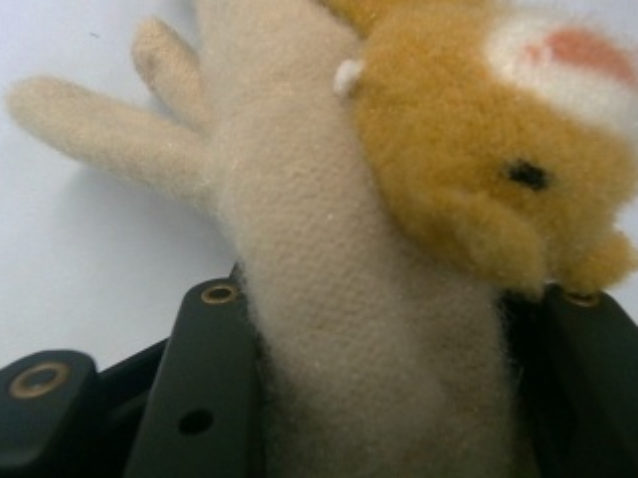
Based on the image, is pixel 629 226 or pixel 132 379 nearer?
pixel 132 379

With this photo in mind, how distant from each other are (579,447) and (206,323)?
0.06 metres

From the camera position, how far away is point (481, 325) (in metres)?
0.07

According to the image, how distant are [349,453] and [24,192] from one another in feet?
0.37

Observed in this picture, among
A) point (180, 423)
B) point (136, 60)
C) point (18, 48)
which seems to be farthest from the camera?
point (18, 48)

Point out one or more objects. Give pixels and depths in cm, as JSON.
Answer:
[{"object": "cream cuff", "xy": [363, 379], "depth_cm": 6.4}]

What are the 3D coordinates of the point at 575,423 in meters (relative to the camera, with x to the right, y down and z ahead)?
(0.036, 0.026, 0.058)

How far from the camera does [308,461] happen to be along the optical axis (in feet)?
0.22

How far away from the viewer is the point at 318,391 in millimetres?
66

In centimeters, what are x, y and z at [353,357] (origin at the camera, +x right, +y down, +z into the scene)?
(0.5, 1.8, 6.4)

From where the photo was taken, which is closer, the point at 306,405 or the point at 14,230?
the point at 306,405

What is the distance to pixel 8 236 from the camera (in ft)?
0.40

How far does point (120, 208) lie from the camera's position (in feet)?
0.40

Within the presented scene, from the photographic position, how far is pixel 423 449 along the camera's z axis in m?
0.07

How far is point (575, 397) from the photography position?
59 mm

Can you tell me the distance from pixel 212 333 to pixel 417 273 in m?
0.03

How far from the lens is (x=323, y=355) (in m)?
0.07
